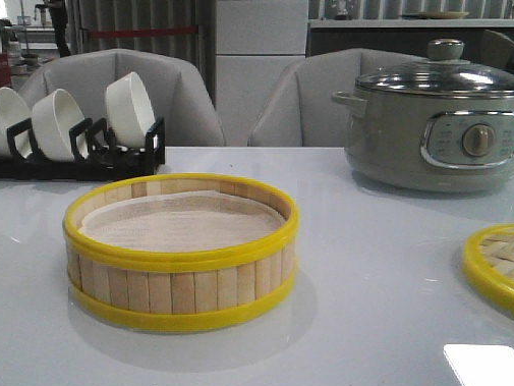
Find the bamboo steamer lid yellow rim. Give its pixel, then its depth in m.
(477, 273), 0.455 m
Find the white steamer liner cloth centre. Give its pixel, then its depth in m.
(163, 222), 0.543 m
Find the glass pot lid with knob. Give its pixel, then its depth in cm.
(446, 70), 70.1 cm
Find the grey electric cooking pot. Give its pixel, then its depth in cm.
(443, 123), 63.1 cm
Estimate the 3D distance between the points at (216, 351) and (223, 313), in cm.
3.2
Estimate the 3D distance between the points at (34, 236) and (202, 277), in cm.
28.7
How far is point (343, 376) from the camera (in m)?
0.359
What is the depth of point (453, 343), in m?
0.391
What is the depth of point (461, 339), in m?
0.396
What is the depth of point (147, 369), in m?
0.367
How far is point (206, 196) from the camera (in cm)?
57.7
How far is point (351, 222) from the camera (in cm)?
62.0
